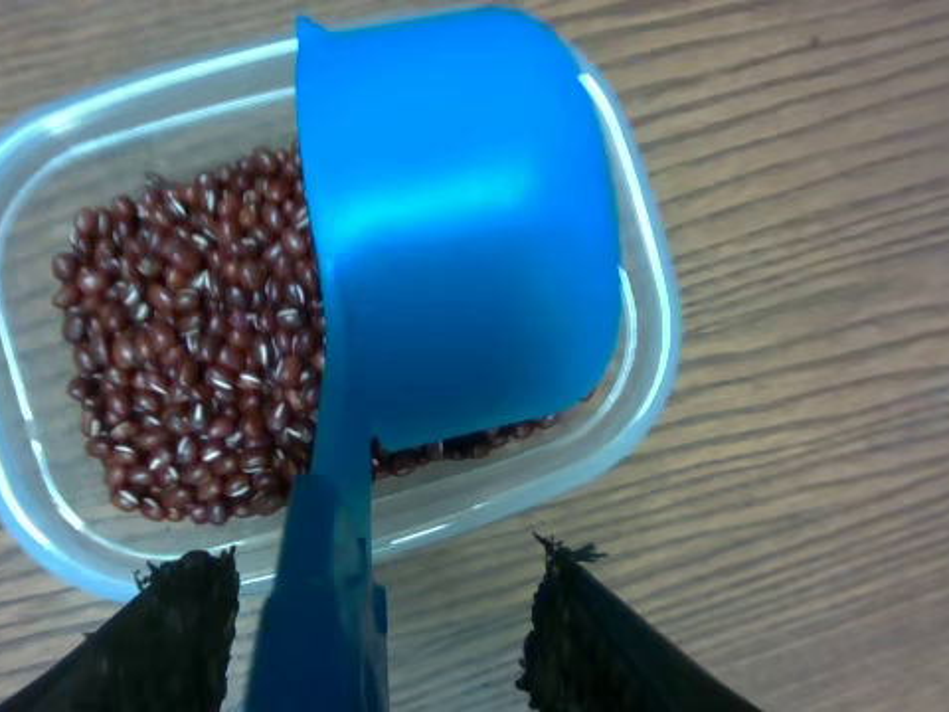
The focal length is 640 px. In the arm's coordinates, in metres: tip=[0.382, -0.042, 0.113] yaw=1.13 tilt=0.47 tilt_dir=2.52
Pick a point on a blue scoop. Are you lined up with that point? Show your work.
Blue scoop: at (457, 159)
Spot straight below the gripper: (371, 515)
Gap right in the picture: about 0.010 m
Gap up in the picture: about 0.066 m
Picture right, in the arm's axes = (cos(yaw), sin(yaw)) = (cos(1.13), sin(1.13)) = (0.427, 0.904)
Picture up, in the arm's axes = (-sin(yaw), cos(yaw)) = (-0.904, 0.427)
Move = gap right * picture right + gap up * picture up = 0.010 * (0.427, 0.904) + 0.066 * (-0.904, 0.427) = (-0.055, 0.037) m
Target = tip + move = (0.382, -0.042) + (-0.055, 0.037) = (0.327, -0.005) m
Length of the move = sqrt((-0.055)^2 + 0.037^2) = 0.066 m
Lined up (within 0.02 m)? 0.066 >= 0.02, so no
